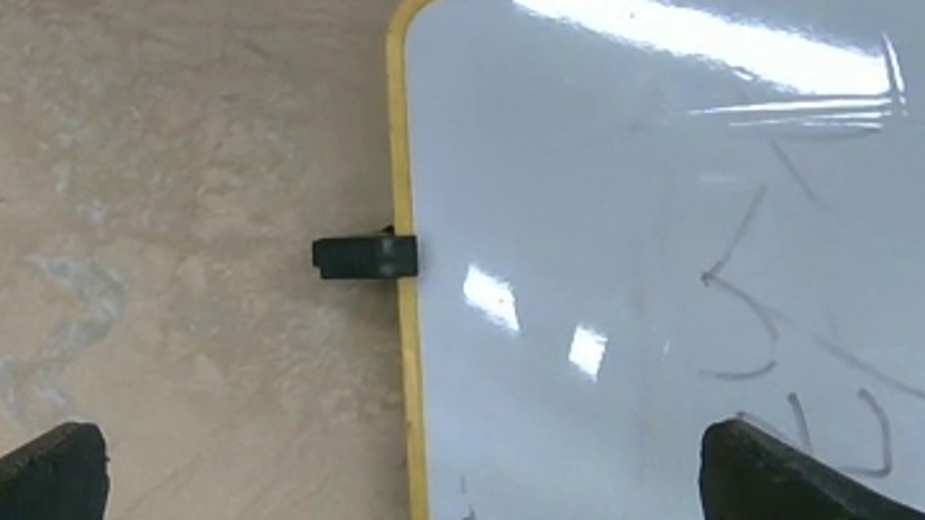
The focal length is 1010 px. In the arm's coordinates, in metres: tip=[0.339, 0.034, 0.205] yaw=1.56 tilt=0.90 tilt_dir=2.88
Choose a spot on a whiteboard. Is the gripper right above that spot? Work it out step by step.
Whiteboard: at (816, 185)
Where the gripper would land: (231, 364)
Error right in the picture ≈ 0.152 m
Error up in the picture ≈ 0.053 m
Picture right, in the arm's axes = (cos(yaw), sin(yaw)) = (cos(1.56), sin(1.56)) = (0.011, 1.000)
Picture up, in the arm's axes = (-sin(yaw), cos(yaw)) = (-1.000, 0.011)
Move = error right * picture right + error up * picture up = 0.152 * (0.011, 1.000) + 0.053 * (-1.000, 0.011) = (-0.051, 0.153) m
New position = tip + move = (0.339, 0.034) + (-0.051, 0.153) = (0.288, 0.187) m
Length of the move = sqrt((-0.051)^2 + 0.153^2) = 0.161 m
Lined up (within 0.02 m)? 0.161 >= 0.02, so no
